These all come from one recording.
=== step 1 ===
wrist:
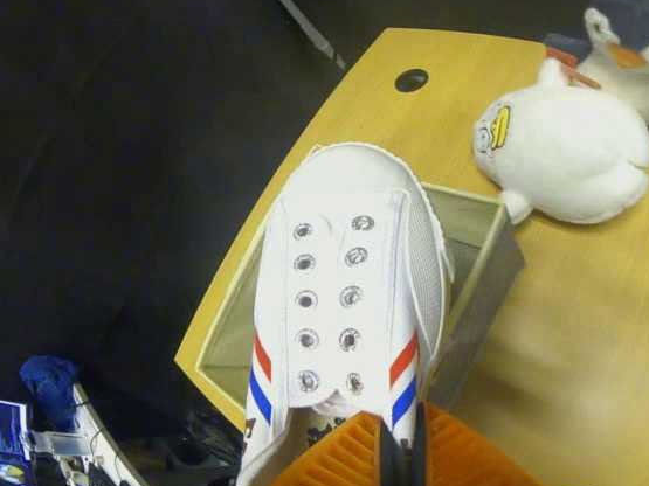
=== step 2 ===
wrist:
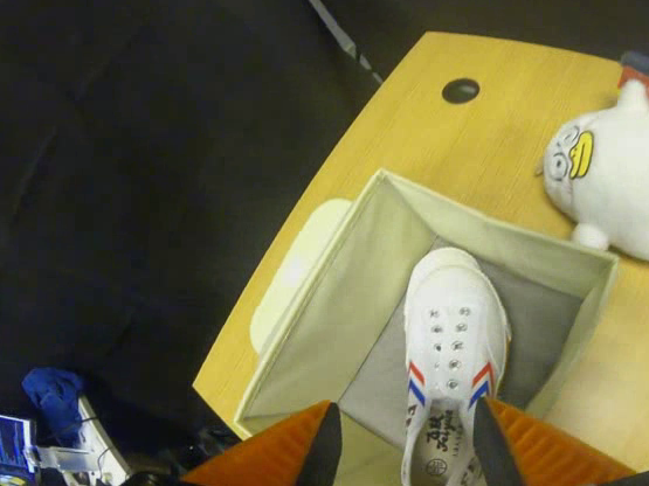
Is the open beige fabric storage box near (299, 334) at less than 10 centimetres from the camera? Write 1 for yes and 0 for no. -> 0
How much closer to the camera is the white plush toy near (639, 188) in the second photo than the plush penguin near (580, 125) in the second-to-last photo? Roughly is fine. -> 4 centimetres
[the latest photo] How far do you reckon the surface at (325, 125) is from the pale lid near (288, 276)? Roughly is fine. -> ~63 centimetres
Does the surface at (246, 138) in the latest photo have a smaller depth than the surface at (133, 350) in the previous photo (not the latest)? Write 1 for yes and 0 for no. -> 1
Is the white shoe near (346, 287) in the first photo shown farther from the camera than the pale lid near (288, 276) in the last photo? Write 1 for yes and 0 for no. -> 0
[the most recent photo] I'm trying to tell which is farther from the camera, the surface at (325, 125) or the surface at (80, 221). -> The surface at (325, 125)
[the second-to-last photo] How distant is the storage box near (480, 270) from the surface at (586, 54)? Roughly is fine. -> ~32 centimetres
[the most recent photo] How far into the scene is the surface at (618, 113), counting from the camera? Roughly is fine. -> ~26 centimetres
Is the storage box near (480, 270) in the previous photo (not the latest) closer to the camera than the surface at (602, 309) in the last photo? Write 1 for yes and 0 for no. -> 0
